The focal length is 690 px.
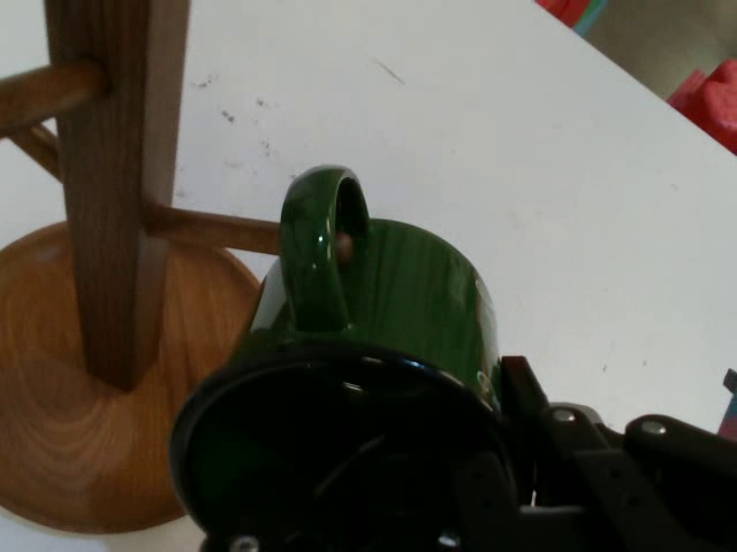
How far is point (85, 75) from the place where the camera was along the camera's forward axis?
140 mm

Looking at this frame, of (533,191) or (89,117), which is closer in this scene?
(89,117)

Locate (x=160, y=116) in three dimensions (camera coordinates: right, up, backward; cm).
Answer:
(-4.9, 3.7, -16.4)

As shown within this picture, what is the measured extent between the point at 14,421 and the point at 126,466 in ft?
0.161

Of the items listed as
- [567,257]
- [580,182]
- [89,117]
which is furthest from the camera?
[580,182]

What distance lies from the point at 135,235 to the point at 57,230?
0.525 ft

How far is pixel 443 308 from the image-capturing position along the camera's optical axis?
0.160m

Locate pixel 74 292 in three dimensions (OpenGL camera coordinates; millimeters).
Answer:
(-136, -8, -323)

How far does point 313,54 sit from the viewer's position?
0.471 m

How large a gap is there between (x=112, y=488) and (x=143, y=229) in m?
0.146

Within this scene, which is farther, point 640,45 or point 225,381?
point 640,45

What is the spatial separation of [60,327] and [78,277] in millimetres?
101

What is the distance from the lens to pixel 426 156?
1.494 feet

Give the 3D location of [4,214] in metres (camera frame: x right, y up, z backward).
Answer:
(-0.182, 0.031, -0.351)

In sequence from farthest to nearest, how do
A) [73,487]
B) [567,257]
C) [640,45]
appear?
[640,45] → [567,257] → [73,487]

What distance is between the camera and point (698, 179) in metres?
0.527

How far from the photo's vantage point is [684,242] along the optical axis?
48.8 centimetres

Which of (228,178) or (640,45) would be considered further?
(640,45)

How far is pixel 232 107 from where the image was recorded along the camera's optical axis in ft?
1.404

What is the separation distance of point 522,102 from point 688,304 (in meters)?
0.182

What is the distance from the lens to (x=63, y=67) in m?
0.137

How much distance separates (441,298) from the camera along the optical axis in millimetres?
164

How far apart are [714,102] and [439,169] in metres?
0.361
